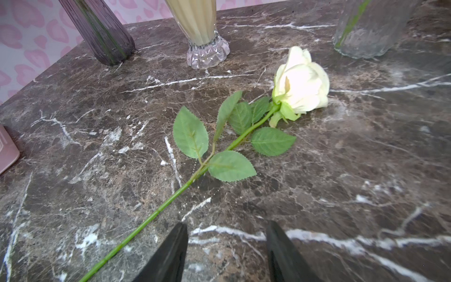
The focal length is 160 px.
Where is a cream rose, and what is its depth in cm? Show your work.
Location: (301, 79)
Edges: (274, 85), (328, 91)
Apparent size = √((328 − 274)² + (91 − 85)²) = 54 px
Actual size ≈ 6.4 cm
Depth = focal length × actual size / apparent size = 160 × 6.4 / 54 = 19.0 cm
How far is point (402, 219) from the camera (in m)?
0.133
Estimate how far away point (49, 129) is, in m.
0.319
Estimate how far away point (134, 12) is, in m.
0.603
